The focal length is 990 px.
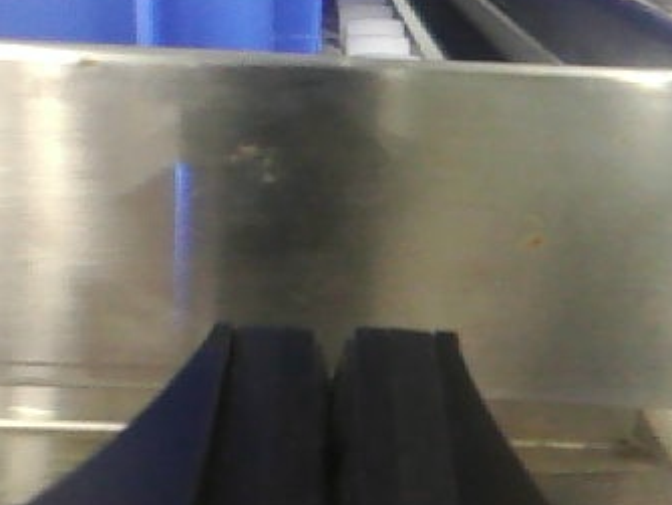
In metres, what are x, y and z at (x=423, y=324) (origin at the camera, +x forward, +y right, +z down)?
(0.199, 0.017, 0.014)

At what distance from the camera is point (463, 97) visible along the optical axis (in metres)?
0.183

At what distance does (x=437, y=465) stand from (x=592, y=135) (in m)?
0.109

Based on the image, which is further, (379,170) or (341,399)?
(379,170)

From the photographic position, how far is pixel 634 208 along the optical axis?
7.60 inches

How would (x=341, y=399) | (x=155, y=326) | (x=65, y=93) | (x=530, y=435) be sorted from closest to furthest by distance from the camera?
(x=341, y=399)
(x=65, y=93)
(x=155, y=326)
(x=530, y=435)

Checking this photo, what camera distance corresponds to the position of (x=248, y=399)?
0.350ft

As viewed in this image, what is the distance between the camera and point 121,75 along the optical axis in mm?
175

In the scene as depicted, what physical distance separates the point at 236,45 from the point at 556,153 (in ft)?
0.217

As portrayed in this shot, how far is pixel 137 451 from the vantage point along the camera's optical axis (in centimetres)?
9.0

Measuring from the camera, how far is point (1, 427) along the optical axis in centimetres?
23.3

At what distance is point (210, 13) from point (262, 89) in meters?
0.025

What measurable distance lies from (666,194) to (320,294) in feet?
0.227

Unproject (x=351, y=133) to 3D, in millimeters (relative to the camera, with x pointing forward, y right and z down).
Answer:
(184, 3, -22)

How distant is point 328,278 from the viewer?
19.5cm

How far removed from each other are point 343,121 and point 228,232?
3.1cm

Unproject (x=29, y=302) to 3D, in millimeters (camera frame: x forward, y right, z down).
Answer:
(194, -60, 10)

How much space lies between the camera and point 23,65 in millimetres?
174

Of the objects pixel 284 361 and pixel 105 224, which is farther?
pixel 105 224

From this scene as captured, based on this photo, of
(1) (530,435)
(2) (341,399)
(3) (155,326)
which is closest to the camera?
(2) (341,399)

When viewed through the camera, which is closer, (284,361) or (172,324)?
(284,361)

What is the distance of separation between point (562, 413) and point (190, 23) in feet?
0.408

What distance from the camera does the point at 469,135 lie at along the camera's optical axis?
0.609ft
